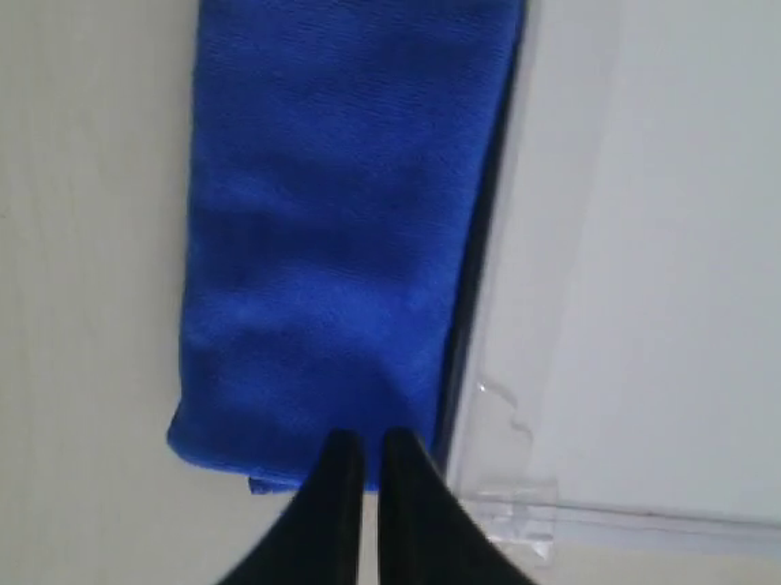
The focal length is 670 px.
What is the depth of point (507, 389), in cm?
23.7
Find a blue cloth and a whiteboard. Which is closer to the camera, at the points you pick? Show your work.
Blue cloth: pixel (346, 112), depth ≈ 17.8 cm
Whiteboard: pixel (649, 321), depth ≈ 23.6 cm
Compare the depths: 17.8 < 23.6
Closer: blue cloth
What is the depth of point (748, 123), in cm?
22.2
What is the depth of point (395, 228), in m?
0.19
